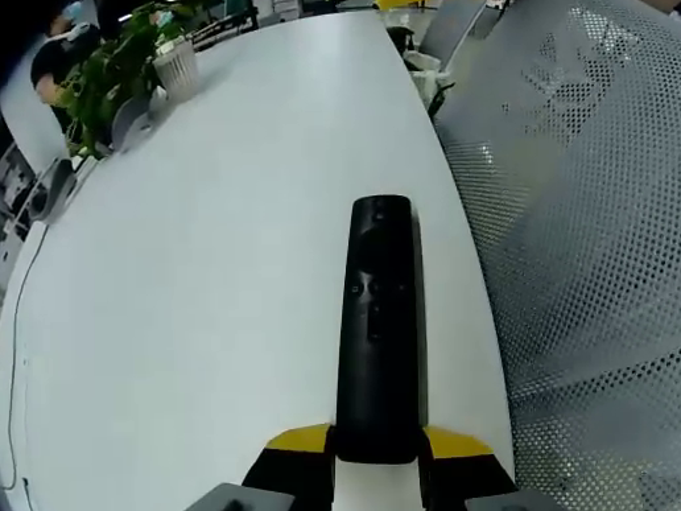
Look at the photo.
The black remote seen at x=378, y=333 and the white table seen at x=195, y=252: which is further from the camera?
The white table
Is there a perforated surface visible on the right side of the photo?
Yes, there is.
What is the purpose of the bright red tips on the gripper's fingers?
The gripper's fingers have yellow sections rather than bright red tips, and their purpose is not evident from the photo.
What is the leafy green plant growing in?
The leafy green plant is in a white pot.
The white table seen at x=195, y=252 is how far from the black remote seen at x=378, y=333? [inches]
Around 6.1in
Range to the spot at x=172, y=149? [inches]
Around 12.3in
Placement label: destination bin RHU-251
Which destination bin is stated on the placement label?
Bin RHU-251
